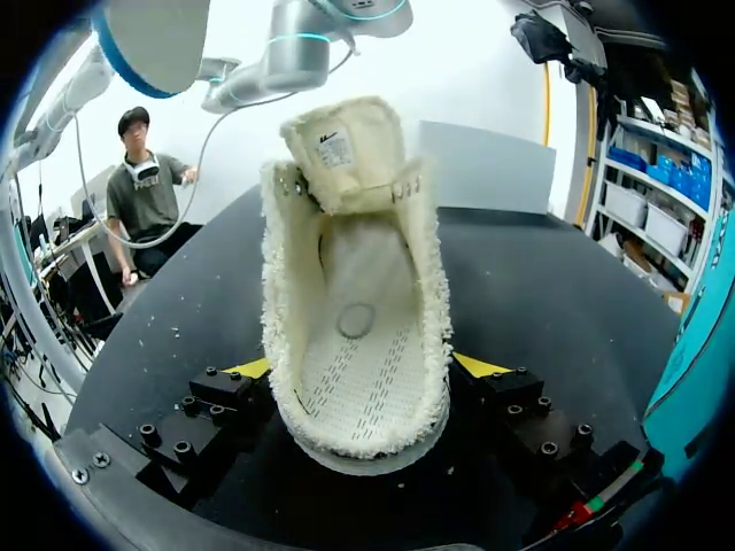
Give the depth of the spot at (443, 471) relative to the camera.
about 71 millimeters

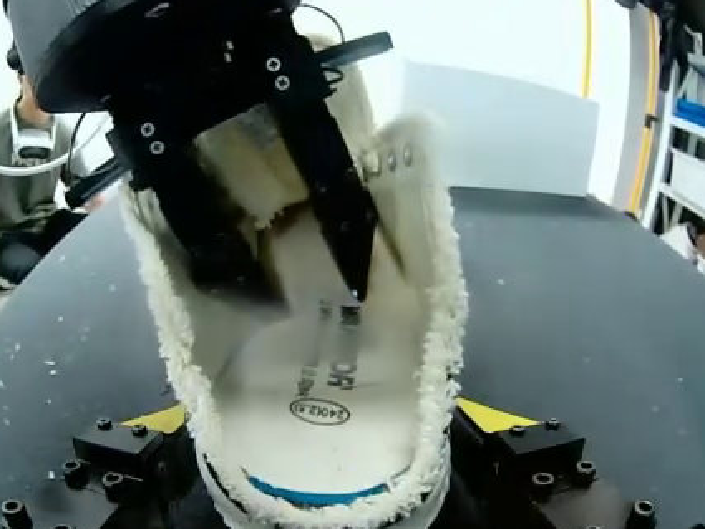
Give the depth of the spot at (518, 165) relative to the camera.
about 384 millimeters

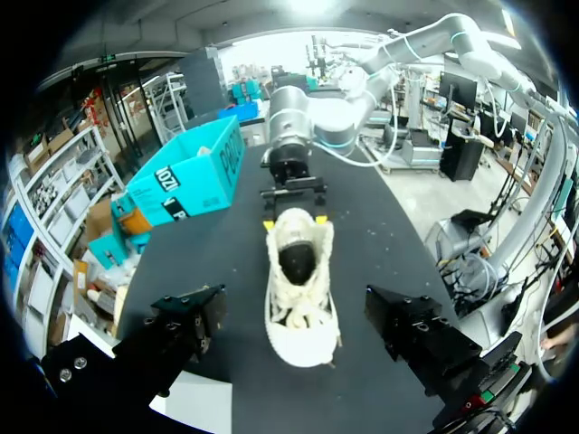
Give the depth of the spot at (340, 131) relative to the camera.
about 413 millimeters

